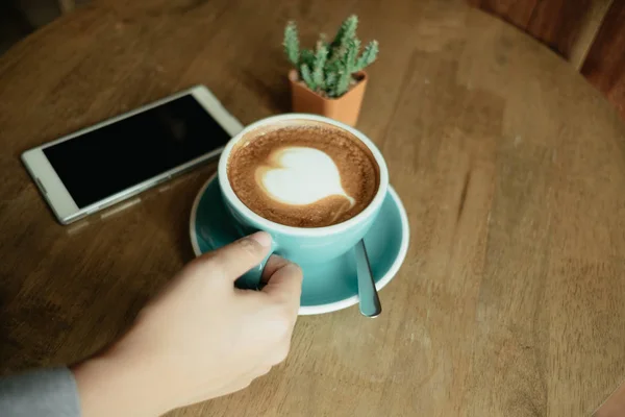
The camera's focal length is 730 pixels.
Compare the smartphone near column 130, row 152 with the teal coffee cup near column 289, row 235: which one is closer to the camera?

teal coffee cup

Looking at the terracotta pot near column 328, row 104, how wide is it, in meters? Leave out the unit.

0.049

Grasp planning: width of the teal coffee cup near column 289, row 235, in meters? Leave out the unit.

0.091

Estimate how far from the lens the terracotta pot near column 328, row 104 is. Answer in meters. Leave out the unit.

0.499

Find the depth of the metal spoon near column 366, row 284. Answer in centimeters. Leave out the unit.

42.8

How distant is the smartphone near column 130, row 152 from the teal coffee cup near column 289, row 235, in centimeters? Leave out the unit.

15.3

